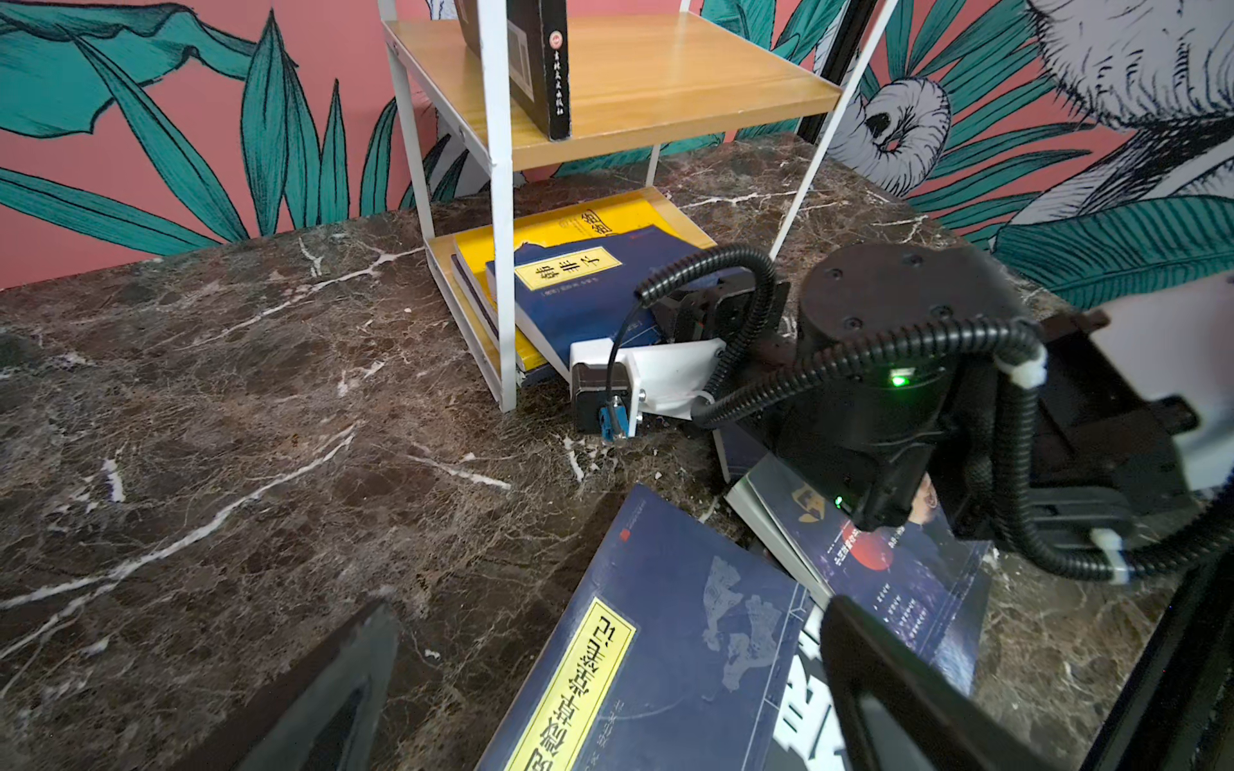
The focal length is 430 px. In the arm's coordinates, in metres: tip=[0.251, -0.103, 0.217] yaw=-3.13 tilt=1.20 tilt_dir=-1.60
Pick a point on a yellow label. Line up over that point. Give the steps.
Yellow label: pixel (576, 702)
Where the gripper would land: (569, 720)
Gap right in the image: about 0.004 m
Gap up in the image: about 0.007 m
Image right, in the arm's axes = (cos(yaw), sin(yaw)) = (cos(-3.13), sin(-3.13)) = (-1.000, -0.012)
Image up, in the arm's axes = (-sin(yaw), cos(yaw)) = (0.012, -1.000)
Move = gap right * image right + gap up * image up = 0.004 * (-1.000, -0.012) + 0.007 * (0.012, -1.000) = (-0.004, -0.007) m
New position = tip + move = (0.251, -0.103) + (-0.004, -0.007) = (0.247, -0.110) m
Distance to move = sqrt((-0.004)^2 + (-0.007)^2) = 0.008 m
Lined up before moving (within 0.02 m)? 0.008 < 0.02, so yes
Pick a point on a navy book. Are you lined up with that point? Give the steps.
Navy book: pixel (657, 678)
Where the gripper would land: (569, 720)
Gap right in the image: about 0.050 m
Gap up in the image: about 0.017 m
Image right, in the arm's axes = (cos(yaw), sin(yaw)) = (cos(-3.13), sin(-3.13)) = (-1.000, -0.012)
Image up, in the arm's axes = (-sin(yaw), cos(yaw)) = (0.012, -1.000)
Move = gap right * image right + gap up * image up = 0.050 * (-1.000, -0.012) + 0.017 * (0.012, -1.000) = (-0.050, -0.018) m
New position = tip + move = (0.251, -0.103) + (-0.050, -0.018) = (0.201, -0.121) m
Distance to move = sqrt((-0.050)^2 + (-0.018)^2) = 0.053 m
Lined up (within 0.02 m)? 0.053 >= 0.02, so no
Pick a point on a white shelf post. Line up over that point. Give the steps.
White shelf post: pixel (858, 68)
Where the gripper would land: (569, 720)
Gap right in the image: about 0.194 m
Gap up in the image: about 0.344 m
Image right, in the arm's axes = (cos(yaw), sin(yaw)) = (cos(-3.13), sin(-3.13)) = (-1.000, -0.012)
Image up, in the arm's axes = (-sin(yaw), cos(yaw)) = (0.012, -1.000)
Move = gap right * image right + gap up * image up = 0.194 * (-1.000, -0.012) + 0.344 * (0.012, -1.000) = (-0.190, -0.346) m
New position = tip + move = (0.251, -0.103) + (-0.190, -0.346) = (0.061, -0.449) m
Distance to move = sqrt((-0.190)^2 + (-0.346)^2) = 0.395 m
Lined up before moving (within 0.02 m)? 0.395 >= 0.02, so no
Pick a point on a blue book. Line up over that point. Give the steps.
Blue book: pixel (576, 282)
Where the gripper would land: (569, 720)
Gap right in the image: about -0.007 m
Gap up in the image: about 0.264 m
Image right, in the arm's axes = (cos(yaw), sin(yaw)) = (cos(-3.13), sin(-3.13)) = (-1.000, -0.012)
Image up, in the arm's axes = (-sin(yaw), cos(yaw)) = (0.012, -1.000)
Move = gap right * image right + gap up * image up = -0.007 * (-1.000, -0.012) + 0.264 * (0.012, -1.000) = (0.010, -0.264) m
New position = tip + move = (0.251, -0.103) + (0.010, -0.264) = (0.261, -0.367) m
Distance to move = sqrt(0.010^2 + (-0.264)^2) = 0.264 m
Lined up before moving (within 0.02 m)? 0.264 >= 0.02, so no
